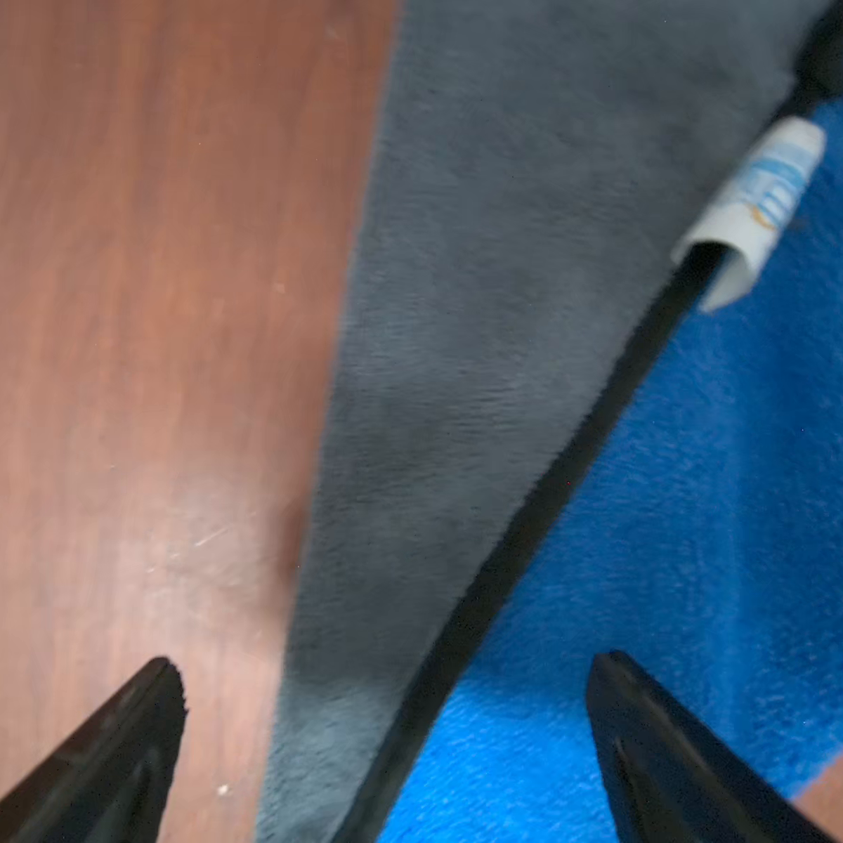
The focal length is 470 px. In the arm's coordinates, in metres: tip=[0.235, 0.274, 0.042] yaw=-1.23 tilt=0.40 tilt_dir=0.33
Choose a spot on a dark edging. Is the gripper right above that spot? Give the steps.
Dark edging: pixel (546, 504)
Spot straight below the gripper: (400, 618)
Error right in the image ≈ 0.037 m
Error up in the image ≈ 0.029 m
Image right, in the arm's axes = (cos(yaw), sin(yaw)) = (cos(-1.23), sin(-1.23)) = (0.334, -0.942)
Image up, in the arm's axes = (-sin(yaw), cos(yaw)) = (0.942, 0.334)
Move = error right · image right + error up · image up = 0.037 · (0.334, -0.942) + 0.029 · (0.942, 0.334) = (0.040, -0.025) m
Goal = tip + move = (0.235, 0.274) + (0.040, -0.025) = (0.275, 0.249) m
Distance to move = √(0.040² + (-0.025)²) = 0.047 m
Lined up (within 0.02 m)? 0.047 ≥ 0.02, so no
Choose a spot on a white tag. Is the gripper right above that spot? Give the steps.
White tag: pixel (761, 197)
Spot straight below the gripper: (400, 618)
Error right in the image ≈ 0.075 m
Error up in the image ≈ 0.093 m
Image right, in the arm's axes = (cos(yaw), sin(yaw)) = (cos(-1.23), sin(-1.23)) = (0.334, -0.942)
Image up, in the arm's axes = (-sin(yaw), cos(yaw)) = (0.942, 0.334)
Move = error right · image right + error up · image up = 0.075 · (0.334, -0.942) + 0.093 · (0.942, 0.334) = (0.113, -0.040) m
Goal = tip + move = (0.235, 0.274) + (0.113, -0.040) = (0.348, 0.234) m
Distance to move = √(0.113² + (-0.040)²) = 0.120 m
Lined up (within 0.02 m)? 0.120 ≥ 0.02, so no
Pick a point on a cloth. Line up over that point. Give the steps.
Cloth: pixel (761, 474)
Spot straight below the gripper: (400, 618)
Error right in the image ≈ 0.088 m
Error up in the image ≈ 0.037 m
Image right, in the arm's axes = (cos(yaw), sin(yaw)) = (cos(-1.23), sin(-1.23)) = (0.334, -0.942)
Image up, in the arm's axes = (-sin(yaw), cos(yaw)) = (0.942, 0.334)
Move = error right · image right + error up · image up = 0.088 · (0.334, -0.942) + 0.037 · (0.942, 0.334) = (0.064, -0.071) m
Goal = tip + move = (0.235, 0.274) + (0.064, -0.071) = (0.299, 0.203) m
Distance to move = √(0.064² + (-0.071)²) = 0.096 m
Already lined up (within 0.02 m)? 0.096 ≥ 0.02, so no
